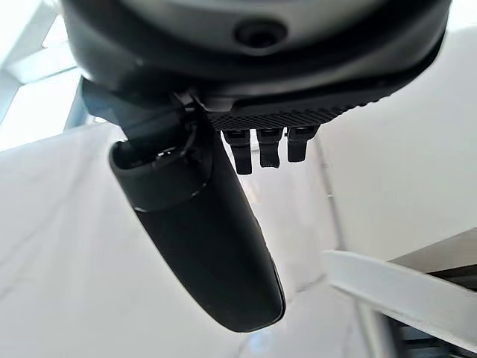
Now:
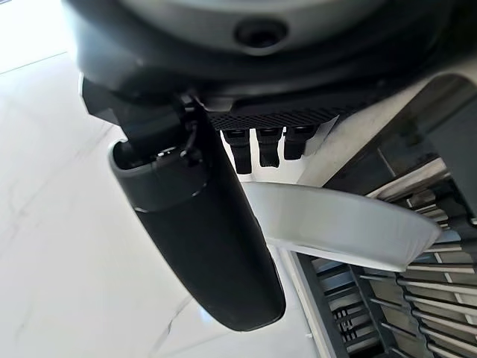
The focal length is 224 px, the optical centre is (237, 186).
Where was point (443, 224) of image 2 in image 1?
out of view
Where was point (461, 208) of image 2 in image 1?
out of view
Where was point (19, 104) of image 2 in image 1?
hidden
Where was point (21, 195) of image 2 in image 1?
hidden
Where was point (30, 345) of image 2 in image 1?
[124, 332]
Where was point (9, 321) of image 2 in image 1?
[111, 307]
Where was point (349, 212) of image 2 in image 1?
[464, 307]
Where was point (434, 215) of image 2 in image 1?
out of view
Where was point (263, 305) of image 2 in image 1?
on the gripper
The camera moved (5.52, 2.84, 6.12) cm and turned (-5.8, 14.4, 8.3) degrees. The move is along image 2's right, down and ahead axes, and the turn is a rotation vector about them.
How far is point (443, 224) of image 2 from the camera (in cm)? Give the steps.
Match in image 1: out of view, so can't triangulate
Depth ≈ 15.1 cm
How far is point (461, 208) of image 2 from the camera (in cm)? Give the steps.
Match in image 1: out of view, so can't triangulate
Depth ≈ 14.1 cm
